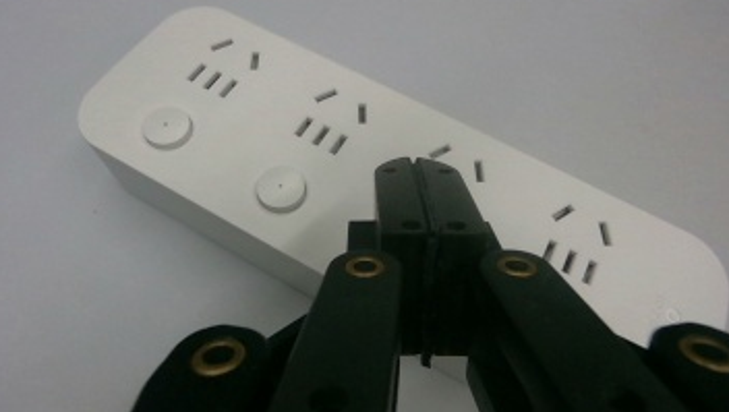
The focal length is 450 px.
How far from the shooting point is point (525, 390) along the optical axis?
6.5 cm

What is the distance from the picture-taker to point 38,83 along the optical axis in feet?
0.620

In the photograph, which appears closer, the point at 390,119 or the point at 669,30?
the point at 390,119

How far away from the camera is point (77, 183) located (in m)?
0.170

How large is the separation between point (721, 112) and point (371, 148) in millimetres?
166

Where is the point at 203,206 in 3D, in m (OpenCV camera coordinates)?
(-0.047, 0.000, 0.134)

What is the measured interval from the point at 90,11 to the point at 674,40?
0.896 feet

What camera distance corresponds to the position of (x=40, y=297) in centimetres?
15.1

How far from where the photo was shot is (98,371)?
141 mm

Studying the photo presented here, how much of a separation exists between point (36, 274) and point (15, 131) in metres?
0.062

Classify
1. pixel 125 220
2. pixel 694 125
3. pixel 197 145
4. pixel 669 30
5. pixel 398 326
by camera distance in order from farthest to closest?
pixel 669 30
pixel 694 125
pixel 125 220
pixel 197 145
pixel 398 326

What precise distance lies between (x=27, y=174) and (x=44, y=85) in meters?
0.042

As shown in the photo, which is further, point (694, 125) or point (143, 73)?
point (694, 125)

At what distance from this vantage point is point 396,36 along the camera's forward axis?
20.7 cm

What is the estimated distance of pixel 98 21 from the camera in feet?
0.672

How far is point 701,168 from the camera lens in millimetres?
181

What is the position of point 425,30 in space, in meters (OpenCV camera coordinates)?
(0.029, -0.082, 0.209)

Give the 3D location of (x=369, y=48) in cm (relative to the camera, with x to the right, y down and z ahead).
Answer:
(0.3, -7.0, 20.3)

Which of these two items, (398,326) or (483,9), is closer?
(398,326)

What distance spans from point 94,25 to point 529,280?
21.7 cm

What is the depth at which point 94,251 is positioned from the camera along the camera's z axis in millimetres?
159

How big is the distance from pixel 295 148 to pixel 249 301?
0.054m

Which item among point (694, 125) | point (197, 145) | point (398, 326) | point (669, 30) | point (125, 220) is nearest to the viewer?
point (398, 326)
